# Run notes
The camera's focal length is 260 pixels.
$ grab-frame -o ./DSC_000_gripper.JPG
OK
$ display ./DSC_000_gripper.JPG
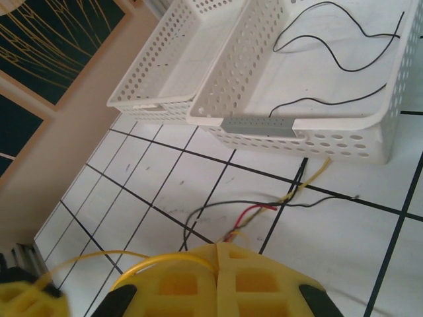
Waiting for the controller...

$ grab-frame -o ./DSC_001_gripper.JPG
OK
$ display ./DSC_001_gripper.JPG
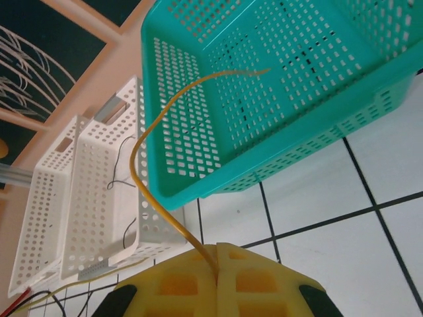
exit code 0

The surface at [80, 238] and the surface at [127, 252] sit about 0.19m from each other.
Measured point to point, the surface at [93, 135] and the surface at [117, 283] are 0.29m apart.
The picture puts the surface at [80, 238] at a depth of 0.44m.
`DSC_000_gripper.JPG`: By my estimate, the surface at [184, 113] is 0.40m from the camera.
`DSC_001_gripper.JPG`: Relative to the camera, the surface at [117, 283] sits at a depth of 0.43m.
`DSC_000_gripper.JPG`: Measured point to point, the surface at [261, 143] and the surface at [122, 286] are 0.25m apart.
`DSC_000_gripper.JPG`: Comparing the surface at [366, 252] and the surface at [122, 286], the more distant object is the surface at [366, 252].
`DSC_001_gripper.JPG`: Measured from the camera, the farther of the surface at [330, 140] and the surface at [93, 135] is the surface at [93, 135].
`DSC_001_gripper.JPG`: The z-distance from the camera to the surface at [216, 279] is 0.07m.
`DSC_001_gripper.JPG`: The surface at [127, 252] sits 0.30m from the camera.
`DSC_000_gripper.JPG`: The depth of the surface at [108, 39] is 0.68m.
